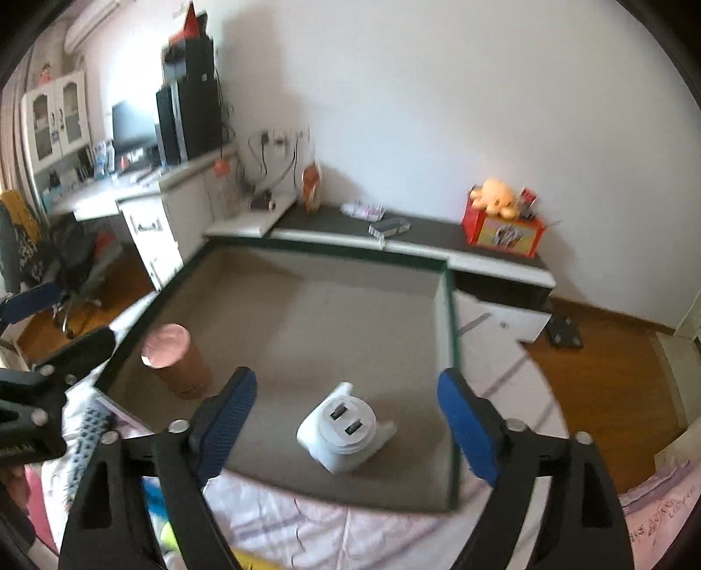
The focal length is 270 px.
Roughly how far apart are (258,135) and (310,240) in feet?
3.533

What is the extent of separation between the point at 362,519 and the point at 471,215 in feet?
3.625

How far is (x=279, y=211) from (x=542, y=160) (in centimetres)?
119.8

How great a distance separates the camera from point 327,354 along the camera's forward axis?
24.0cm

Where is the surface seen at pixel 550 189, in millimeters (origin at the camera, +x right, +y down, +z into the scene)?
(949, -512, 898)

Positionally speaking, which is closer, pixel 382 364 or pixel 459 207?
pixel 382 364

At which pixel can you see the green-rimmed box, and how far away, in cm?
(451,351), 19.1 cm

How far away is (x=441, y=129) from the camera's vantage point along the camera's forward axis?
882mm

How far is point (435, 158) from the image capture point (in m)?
0.975

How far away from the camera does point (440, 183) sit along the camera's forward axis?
104.1 centimetres

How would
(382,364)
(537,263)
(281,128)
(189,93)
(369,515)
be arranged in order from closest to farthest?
(369,515) → (382,364) → (189,93) → (537,263) → (281,128)

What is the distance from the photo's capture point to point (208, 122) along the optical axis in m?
0.856

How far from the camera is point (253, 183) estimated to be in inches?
46.74

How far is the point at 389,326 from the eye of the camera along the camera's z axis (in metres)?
0.264

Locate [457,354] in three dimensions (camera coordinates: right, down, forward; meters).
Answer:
(0.081, 0.039, 0.181)

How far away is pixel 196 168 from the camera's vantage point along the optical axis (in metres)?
0.849

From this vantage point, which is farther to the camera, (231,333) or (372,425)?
(231,333)

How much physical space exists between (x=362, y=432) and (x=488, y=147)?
1.181 m

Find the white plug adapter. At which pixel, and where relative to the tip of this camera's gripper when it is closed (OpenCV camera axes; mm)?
(344, 432), offset (-1, 37, 9)
